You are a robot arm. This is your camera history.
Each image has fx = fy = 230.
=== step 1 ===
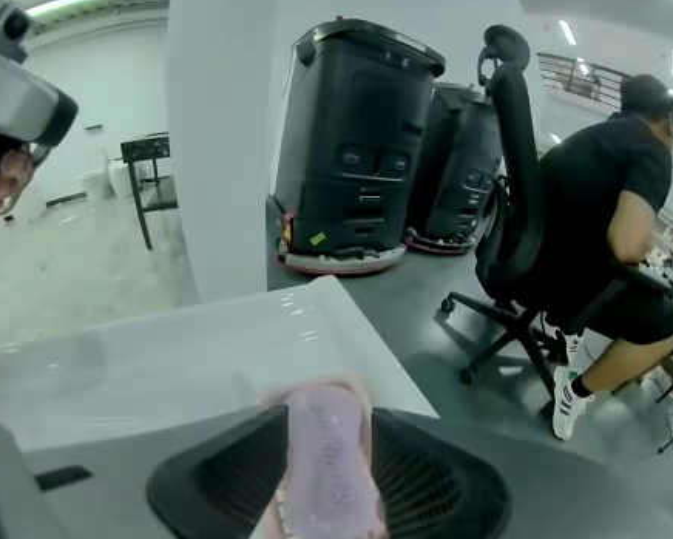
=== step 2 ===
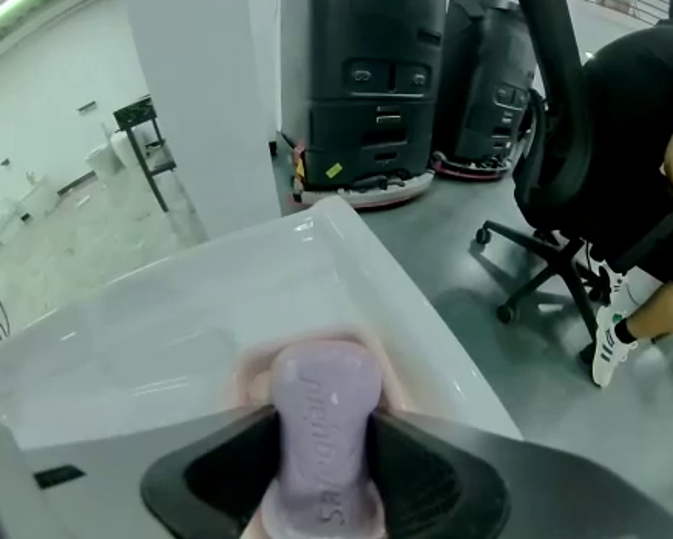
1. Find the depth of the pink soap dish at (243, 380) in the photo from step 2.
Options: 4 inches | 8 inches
4 inches
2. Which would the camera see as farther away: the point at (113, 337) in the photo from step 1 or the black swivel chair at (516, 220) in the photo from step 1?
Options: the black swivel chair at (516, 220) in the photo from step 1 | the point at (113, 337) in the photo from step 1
the black swivel chair at (516, 220) in the photo from step 1
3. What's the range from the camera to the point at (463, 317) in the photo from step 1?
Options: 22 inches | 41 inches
41 inches
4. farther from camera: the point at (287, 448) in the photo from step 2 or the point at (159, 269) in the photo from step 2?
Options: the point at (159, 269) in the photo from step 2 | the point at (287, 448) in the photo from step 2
the point at (159, 269) in the photo from step 2
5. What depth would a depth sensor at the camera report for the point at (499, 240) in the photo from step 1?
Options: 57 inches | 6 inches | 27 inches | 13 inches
27 inches
